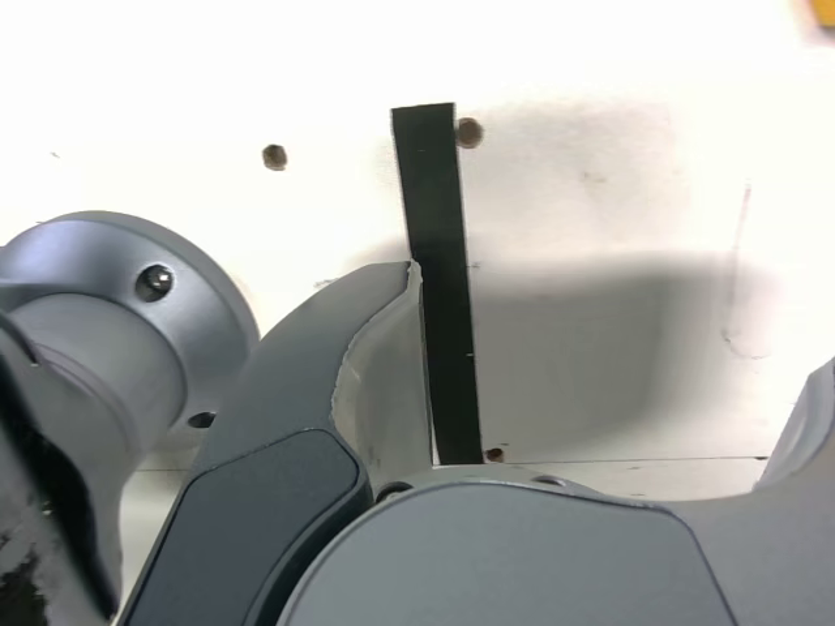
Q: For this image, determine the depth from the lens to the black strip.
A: About 6 in from the camera.
